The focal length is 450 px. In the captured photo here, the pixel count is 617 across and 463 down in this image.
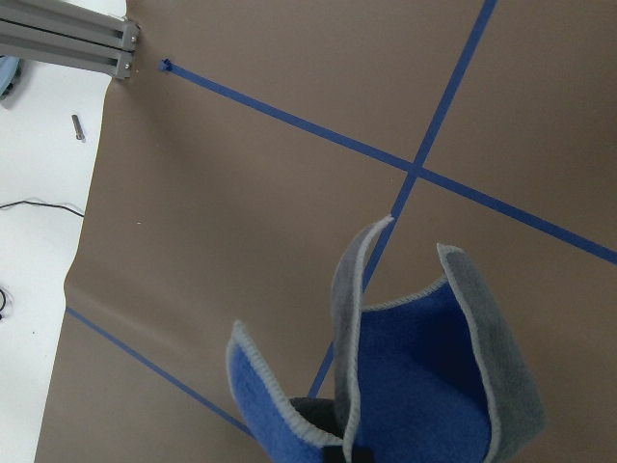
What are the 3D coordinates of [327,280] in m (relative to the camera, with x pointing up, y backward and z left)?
(-0.057, -0.510, -0.020)

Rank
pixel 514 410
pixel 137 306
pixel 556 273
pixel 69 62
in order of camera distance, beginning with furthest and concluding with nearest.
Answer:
pixel 137 306, pixel 69 62, pixel 556 273, pixel 514 410

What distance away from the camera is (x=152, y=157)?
574 mm

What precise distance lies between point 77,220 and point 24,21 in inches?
17.20

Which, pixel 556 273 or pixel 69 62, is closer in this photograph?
pixel 556 273

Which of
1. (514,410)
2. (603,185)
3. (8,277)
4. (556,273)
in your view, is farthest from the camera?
(8,277)

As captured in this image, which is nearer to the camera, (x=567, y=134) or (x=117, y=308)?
(x=567, y=134)

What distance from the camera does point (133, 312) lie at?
2.084ft

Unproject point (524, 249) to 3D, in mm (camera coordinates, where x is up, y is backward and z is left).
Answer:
(-18, -424, -205)

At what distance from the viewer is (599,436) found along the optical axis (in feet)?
1.403

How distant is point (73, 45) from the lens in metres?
0.475

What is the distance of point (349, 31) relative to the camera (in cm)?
45.1

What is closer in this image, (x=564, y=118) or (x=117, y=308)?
(x=564, y=118)

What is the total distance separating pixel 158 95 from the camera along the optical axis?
554 millimetres

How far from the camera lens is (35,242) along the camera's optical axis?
0.846 metres

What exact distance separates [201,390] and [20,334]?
533 millimetres

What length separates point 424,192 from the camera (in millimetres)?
451

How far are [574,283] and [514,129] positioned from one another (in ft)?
0.501

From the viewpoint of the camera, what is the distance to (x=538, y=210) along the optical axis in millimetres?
414

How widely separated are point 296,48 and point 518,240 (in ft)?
0.980

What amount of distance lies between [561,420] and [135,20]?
649 mm

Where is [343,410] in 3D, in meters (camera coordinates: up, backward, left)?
(-0.077, -0.191, -0.015)

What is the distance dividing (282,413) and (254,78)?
15.69 inches
